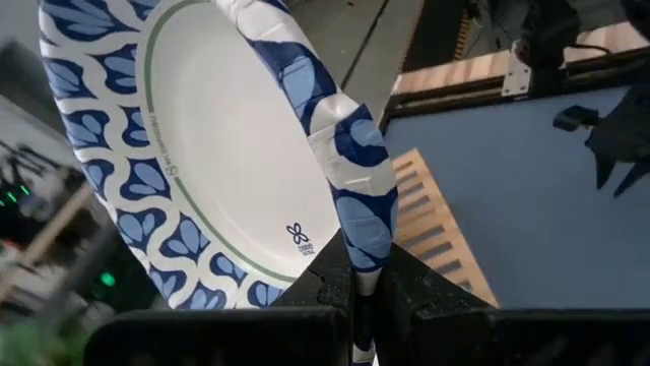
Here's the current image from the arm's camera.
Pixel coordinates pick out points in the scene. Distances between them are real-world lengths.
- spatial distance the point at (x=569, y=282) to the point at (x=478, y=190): 21 centimeters
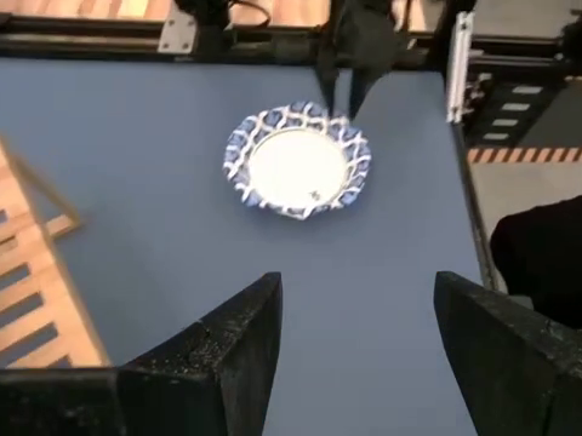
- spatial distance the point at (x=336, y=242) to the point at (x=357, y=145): 14 centimeters
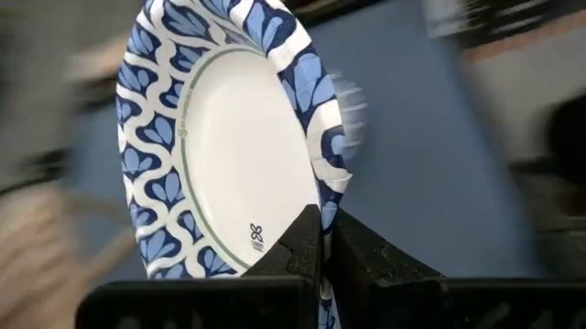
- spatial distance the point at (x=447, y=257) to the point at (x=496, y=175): 11 centimeters
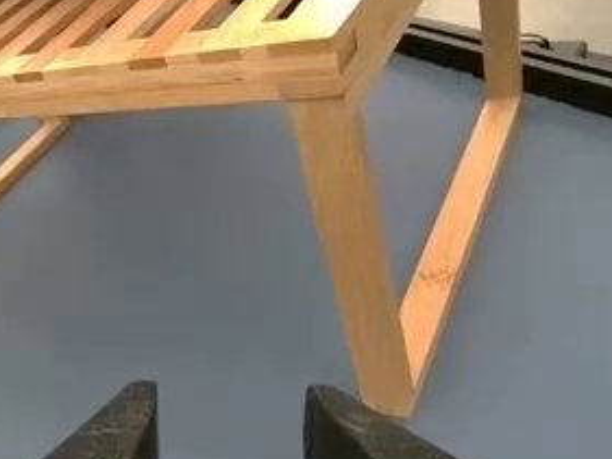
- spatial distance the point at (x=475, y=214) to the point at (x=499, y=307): 6 centimeters
